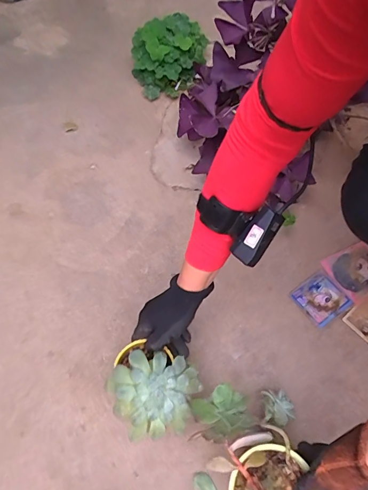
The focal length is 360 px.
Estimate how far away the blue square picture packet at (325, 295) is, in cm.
65.1
